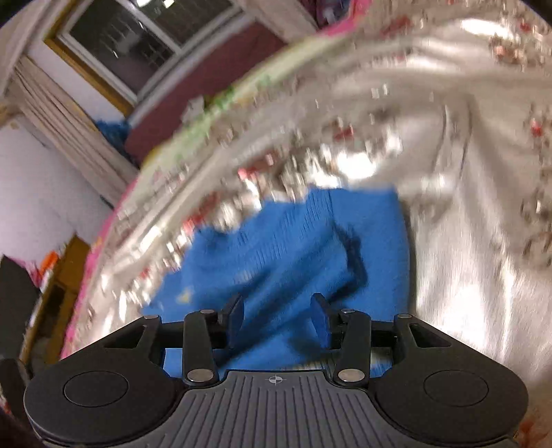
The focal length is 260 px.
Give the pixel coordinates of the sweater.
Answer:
(293, 248)

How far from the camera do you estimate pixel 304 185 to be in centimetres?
30.1

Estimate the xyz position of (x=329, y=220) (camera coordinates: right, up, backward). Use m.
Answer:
(0.049, 0.017, -0.234)

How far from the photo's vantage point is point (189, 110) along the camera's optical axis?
1.60 meters

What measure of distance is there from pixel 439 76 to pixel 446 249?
28.5 centimetres

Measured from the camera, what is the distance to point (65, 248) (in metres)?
1.21

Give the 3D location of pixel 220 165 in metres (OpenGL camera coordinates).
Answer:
(-0.120, 0.158, -0.528)

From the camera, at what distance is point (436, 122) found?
0.686 ft

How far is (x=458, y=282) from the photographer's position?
0.452ft

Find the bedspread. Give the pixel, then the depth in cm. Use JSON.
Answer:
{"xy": [466, 241], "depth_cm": 14.5}

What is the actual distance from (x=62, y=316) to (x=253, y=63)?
2099 mm

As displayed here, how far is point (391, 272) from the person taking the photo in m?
0.16

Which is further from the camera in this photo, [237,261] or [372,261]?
[237,261]

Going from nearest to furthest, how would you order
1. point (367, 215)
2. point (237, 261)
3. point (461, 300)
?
point (461, 300) < point (367, 215) < point (237, 261)

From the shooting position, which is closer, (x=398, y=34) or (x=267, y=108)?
(x=398, y=34)

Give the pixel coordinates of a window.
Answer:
(148,38)

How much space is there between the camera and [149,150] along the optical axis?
203.8cm

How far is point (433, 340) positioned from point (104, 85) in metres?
2.76

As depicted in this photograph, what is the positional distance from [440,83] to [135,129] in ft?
7.97

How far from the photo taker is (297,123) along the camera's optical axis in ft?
1.35
